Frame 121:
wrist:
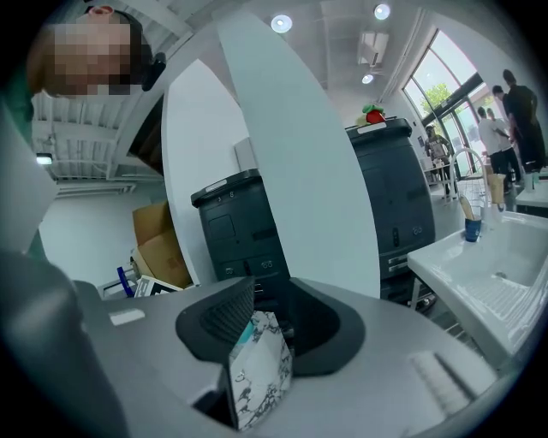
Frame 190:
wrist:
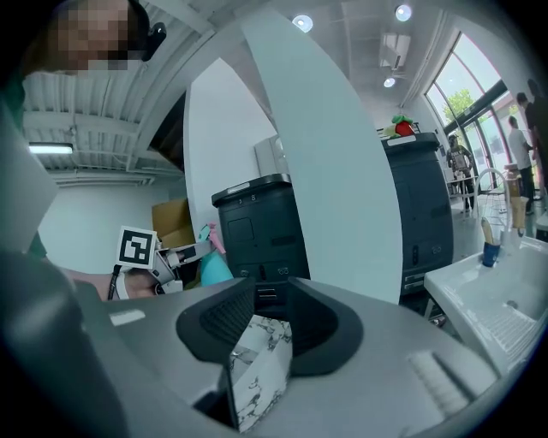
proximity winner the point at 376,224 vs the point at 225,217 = The point at 376,224.
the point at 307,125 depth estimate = 0.26 m.
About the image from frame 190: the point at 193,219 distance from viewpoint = 0.86 m.
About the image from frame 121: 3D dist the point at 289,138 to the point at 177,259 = 1.13 m.
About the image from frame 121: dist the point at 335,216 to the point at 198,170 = 1.20 m.
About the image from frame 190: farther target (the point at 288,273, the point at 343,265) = The point at 288,273.
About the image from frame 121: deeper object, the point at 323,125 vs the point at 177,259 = The point at 177,259.
